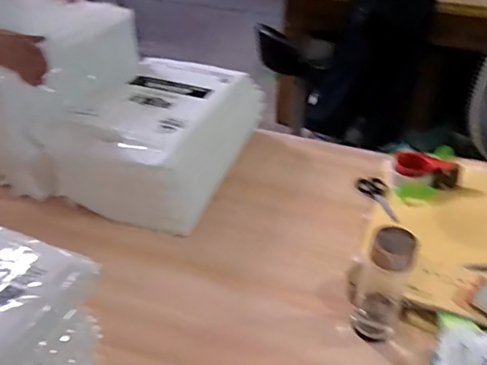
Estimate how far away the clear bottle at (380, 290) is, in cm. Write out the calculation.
Endpoints: (401, 226), (362, 336)
True size: about 17.5 cm
Apparent size = sqrt((401 - 362)^2 + (336 - 226)^2) = 117 px
Focal length: about 500 px
Depth = focal length * true size / apparent size = 500 * 17.5 / 117 = 74.8 cm
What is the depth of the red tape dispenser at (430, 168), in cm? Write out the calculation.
Endpoints: (393, 160), (458, 179)
True size: about 14.8 cm
Apparent size = sqrt((458 - 393)^2 + (179 - 160)^2) = 68 px
Depth = focal length * true size / apparent size = 500 * 14.8 / 68 = 108.8 cm
